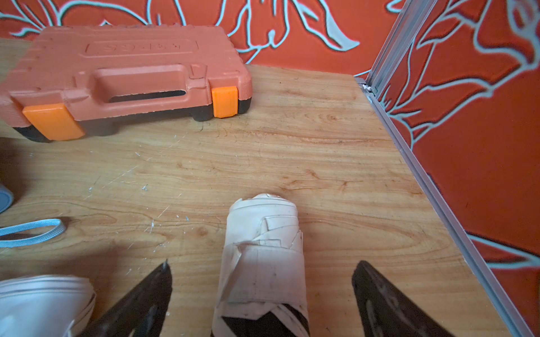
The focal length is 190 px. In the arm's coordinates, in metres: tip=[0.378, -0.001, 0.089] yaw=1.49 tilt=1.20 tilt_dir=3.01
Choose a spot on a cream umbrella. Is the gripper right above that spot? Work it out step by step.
Cream umbrella: pixel (261, 233)
Where the gripper would land: (260, 285)
Error right in the image ≈ 0.001 m
Error up in the image ≈ 0.029 m
Image right, in the arm's axes = (cos(yaw), sin(yaw)) = (cos(1.49), sin(1.49)) = (0.081, 0.997)
Image up, in the arm's axes = (-sin(yaw), cos(yaw)) = (-0.997, 0.081)
Move = error right × image right + error up × image up = 0.001 × (0.081, 0.997) + 0.029 × (-0.997, 0.081) = (-0.029, 0.003) m
Target = tip + move = (0.378, -0.001) + (-0.029, 0.003) = (0.349, 0.002) m
Length of the move = √((-0.029)² + 0.003²) = 0.029 m
Lined up (within 0.02 m)? 0.029 ≥ 0.02, so no
